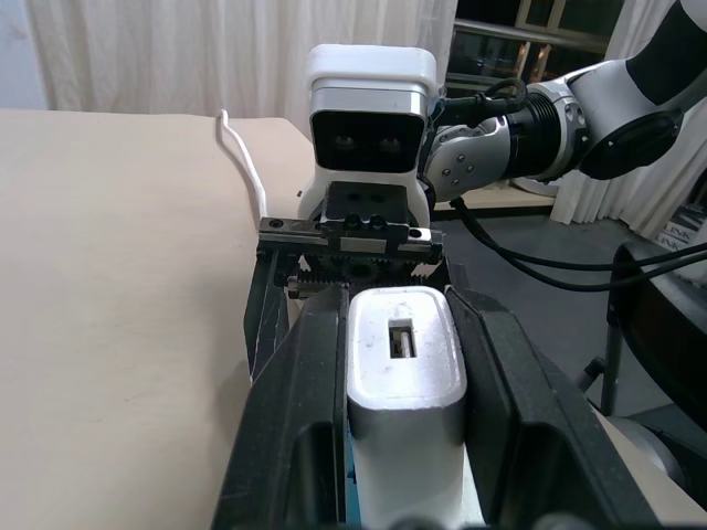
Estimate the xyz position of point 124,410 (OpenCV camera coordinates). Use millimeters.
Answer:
(-90, 56, 168)

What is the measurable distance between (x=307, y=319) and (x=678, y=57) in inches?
11.76

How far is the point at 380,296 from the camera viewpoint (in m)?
0.097

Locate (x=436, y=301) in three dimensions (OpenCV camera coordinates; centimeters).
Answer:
(1.8, 0.8, 9.4)

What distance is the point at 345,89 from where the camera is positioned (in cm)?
14.8

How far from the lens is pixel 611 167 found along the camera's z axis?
295 millimetres

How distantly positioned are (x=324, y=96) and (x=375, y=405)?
0.112m

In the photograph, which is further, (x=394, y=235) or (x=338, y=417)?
(x=394, y=235)

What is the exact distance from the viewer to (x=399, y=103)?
14.7 centimetres

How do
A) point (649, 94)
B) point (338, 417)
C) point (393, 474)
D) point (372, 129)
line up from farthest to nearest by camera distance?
point (649, 94)
point (372, 129)
point (393, 474)
point (338, 417)

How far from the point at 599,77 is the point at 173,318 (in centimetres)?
30.4

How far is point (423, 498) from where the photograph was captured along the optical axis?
0.086m

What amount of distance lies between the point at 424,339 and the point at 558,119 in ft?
0.816

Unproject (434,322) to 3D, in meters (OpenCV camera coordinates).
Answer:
(0.016, 0.011, 0.088)

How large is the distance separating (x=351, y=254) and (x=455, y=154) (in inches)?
4.38

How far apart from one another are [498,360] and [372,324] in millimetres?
29

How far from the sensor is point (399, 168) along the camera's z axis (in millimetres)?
176

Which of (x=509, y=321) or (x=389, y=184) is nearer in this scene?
(x=509, y=321)

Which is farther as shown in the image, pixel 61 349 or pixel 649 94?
pixel 649 94

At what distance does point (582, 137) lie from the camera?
0.938ft

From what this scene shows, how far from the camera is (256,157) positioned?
1.514ft

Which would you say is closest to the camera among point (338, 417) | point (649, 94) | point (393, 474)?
point (338, 417)

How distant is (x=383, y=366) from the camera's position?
79mm
